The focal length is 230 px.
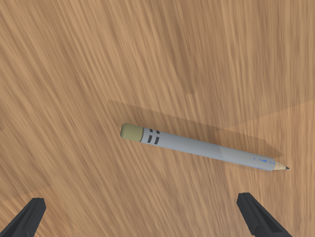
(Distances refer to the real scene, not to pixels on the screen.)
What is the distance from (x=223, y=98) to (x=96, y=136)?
78mm

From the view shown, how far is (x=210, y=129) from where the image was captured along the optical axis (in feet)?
0.470

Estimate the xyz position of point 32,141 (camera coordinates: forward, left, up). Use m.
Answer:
(0.129, 0.072, -0.013)

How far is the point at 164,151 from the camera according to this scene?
0.479 feet

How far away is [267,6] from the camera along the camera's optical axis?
0.114 meters

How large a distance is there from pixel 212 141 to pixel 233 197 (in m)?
0.056

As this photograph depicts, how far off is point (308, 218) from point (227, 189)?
8.7cm

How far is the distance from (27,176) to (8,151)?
0.020 metres

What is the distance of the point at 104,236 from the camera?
17.4 centimetres

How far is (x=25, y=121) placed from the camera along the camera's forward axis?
122 mm

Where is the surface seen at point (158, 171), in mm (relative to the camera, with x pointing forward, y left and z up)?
(153, -1, -35)

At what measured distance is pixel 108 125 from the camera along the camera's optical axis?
131 millimetres

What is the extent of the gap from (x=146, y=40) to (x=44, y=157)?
91 mm

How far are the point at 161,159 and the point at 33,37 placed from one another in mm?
99

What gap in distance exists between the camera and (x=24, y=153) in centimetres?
13.1

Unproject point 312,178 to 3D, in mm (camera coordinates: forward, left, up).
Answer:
(178, -116, -45)

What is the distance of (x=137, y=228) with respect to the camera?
17.6 centimetres

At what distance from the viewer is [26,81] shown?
11.3 centimetres
